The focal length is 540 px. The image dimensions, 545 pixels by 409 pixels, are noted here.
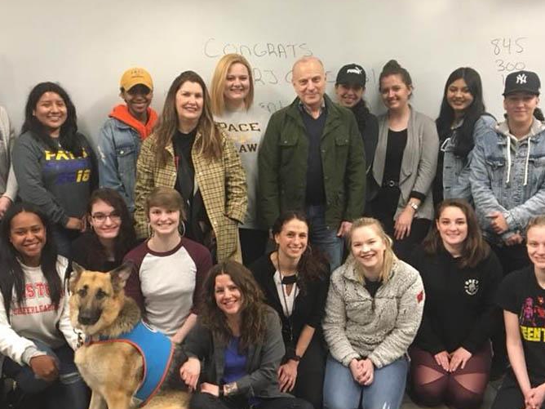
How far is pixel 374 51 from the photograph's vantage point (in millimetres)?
3545

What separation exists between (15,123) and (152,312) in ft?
5.11

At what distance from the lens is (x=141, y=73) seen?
308cm

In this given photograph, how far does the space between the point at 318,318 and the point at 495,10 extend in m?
2.37

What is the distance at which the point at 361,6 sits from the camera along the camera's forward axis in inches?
138

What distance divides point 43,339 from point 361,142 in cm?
199

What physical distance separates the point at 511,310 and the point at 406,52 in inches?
70.6

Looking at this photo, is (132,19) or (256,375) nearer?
(256,375)

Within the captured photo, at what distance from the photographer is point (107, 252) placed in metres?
2.80

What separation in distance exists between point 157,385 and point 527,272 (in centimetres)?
186

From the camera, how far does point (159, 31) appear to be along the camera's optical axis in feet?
11.0

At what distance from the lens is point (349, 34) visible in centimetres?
350

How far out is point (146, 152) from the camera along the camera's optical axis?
2876 millimetres

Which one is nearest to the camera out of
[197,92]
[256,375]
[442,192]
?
[256,375]

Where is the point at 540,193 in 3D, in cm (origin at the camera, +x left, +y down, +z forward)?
(-147, -6, 299)

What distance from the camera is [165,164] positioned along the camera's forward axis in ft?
9.28

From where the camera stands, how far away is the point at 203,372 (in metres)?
2.42

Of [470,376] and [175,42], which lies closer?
[470,376]

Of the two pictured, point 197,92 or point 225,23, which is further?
point 225,23

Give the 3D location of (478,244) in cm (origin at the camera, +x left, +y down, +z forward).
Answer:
(-109, 21, 286)

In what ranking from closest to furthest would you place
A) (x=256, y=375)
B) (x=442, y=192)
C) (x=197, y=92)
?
(x=256, y=375), (x=197, y=92), (x=442, y=192)

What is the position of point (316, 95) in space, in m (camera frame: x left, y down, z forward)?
(-0.24, -0.59, 2.98)

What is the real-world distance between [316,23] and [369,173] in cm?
101
